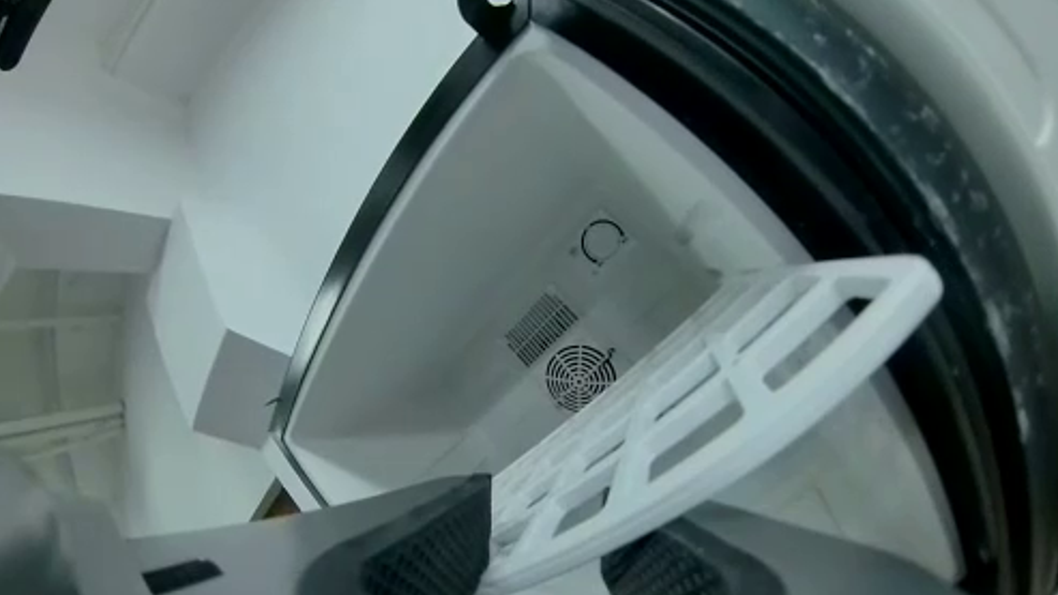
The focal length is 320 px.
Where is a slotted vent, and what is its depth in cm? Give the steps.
Pixel: (548, 318)
Endpoints: (514, 353), (564, 303)
Size in the image = sqrt((564 - 514)^2 + (353 - 303)^2) = 71 px
Actual size ≈ 8.4 cm
Depth = focal length * actual size / size in the image = 320 * 8.4 / 71 = 37.9 cm
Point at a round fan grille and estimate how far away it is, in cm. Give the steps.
Pixel: (580, 372)
Endpoints: (550, 392), (609, 352)
Size in the image = sqrt((609 - 550)^2 + (392 - 352)^2) = 71 px
Actual size ≈ 8.1 cm
Depth = focal length * actual size / size in the image = 320 * 8.1 / 71 = 36.5 cm
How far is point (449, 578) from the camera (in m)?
0.084
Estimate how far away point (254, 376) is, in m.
0.604
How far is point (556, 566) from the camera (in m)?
0.083
